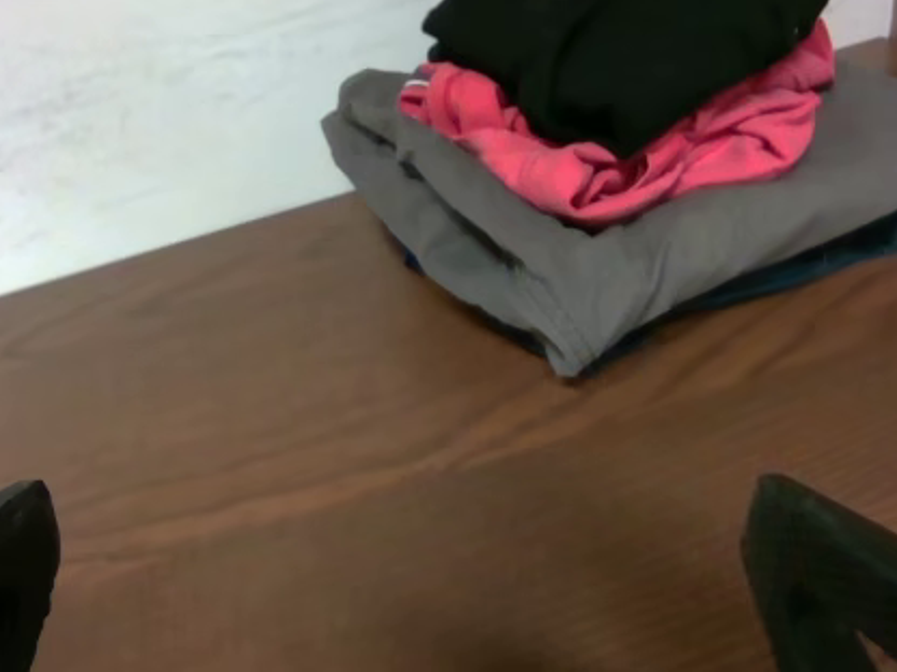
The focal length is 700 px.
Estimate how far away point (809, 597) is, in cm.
7.9
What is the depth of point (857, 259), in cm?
38.1
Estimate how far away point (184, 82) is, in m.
0.552
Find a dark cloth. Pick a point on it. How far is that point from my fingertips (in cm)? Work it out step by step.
Where the fingertips would meet: pixel (392, 537), depth ≈ 9.5 cm
Dark cloth: pixel (691, 5), depth ≈ 32.3 cm
Forward = object depth − fingertip depth = 32.3 − 9.5 = 22.8 cm
Right of the fingertips ≈ 13.8 cm
Down from the fingertips ≈ -16.3 cm
Straight-line distance = √(forward² + right² + down²) = √(22.8² + 13.8² + (-16.3)²) = 31.2 cm
